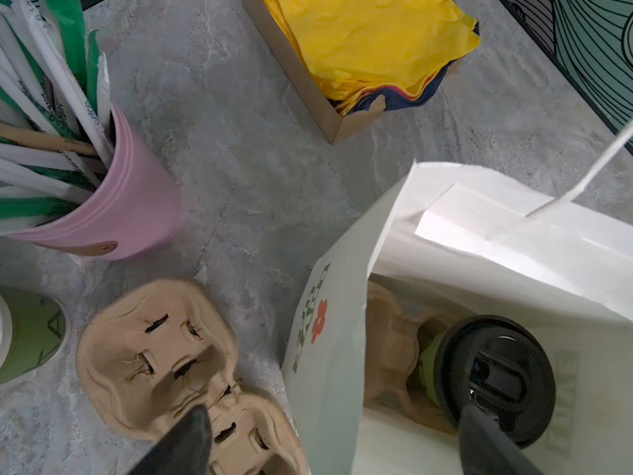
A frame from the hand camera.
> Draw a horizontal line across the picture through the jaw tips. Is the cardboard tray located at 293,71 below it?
Nope
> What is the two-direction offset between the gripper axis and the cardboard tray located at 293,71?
Left by 4.2 centimeters and up by 6.6 centimeters
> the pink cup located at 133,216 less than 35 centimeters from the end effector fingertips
Yep
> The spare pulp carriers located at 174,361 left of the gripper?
Yep
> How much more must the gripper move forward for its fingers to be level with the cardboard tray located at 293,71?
Around 36.1 centimeters
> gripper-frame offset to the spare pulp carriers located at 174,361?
Left by 14.4 centimeters, down by 15.0 centimeters and forward by 16.3 centimeters
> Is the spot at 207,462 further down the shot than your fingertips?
Yep
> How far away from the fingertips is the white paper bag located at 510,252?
Around 13.0 centimeters
